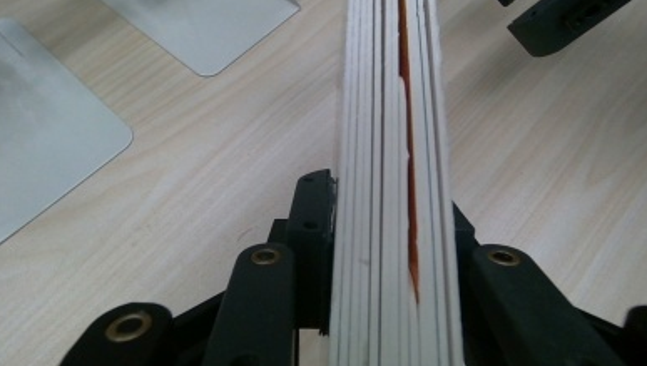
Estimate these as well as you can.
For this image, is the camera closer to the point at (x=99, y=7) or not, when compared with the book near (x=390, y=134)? nope
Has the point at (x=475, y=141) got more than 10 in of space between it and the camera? nope
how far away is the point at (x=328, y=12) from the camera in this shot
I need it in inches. That's 9.8 in.
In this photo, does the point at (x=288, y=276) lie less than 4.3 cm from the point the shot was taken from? nope
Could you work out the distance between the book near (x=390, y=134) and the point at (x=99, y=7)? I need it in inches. It comes to 10.1 in.
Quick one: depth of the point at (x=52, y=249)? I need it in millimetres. About 179 mm.
